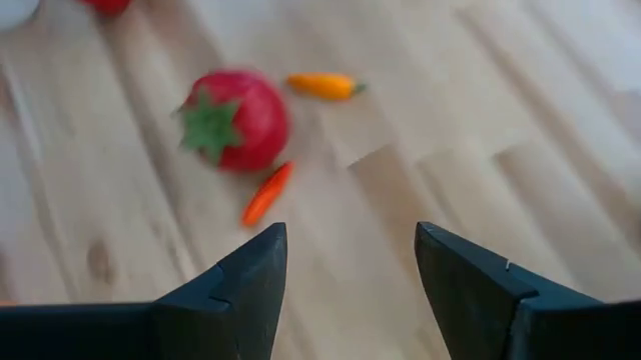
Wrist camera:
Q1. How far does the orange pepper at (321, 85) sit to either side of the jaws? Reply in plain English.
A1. Compared with the fingertips, the orange pepper at (321, 85) sits off to the side by 0.6 inches to the left.

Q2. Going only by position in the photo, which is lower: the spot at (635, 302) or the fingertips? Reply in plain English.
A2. In the photo, the spot at (635, 302) appears lower than the fingertips.

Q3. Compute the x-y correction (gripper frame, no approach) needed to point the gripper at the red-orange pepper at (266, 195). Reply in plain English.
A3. Aligning the claw with the red-orange pepper at (266, 195) in the gripper's own frame takes 2.1 inches to the left and 1.3 inches down.

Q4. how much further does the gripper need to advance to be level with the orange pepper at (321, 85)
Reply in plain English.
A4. The approach depth from the fingertips to the orange pepper at (321, 85) is about 6.0 inches.

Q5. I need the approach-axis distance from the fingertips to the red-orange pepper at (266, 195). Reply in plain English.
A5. In the gripper's forward direction, the gap from the tips to the red-orange pepper at (266, 195) measures 4.5 inches.

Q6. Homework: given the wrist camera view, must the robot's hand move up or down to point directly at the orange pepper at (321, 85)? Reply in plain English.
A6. In the wrist camera image, pointing straight at the orange pepper at (321, 85) requires the gripper to move up.

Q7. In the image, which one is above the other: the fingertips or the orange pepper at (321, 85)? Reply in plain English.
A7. The orange pepper at (321, 85) appears above the fingertips in the image.

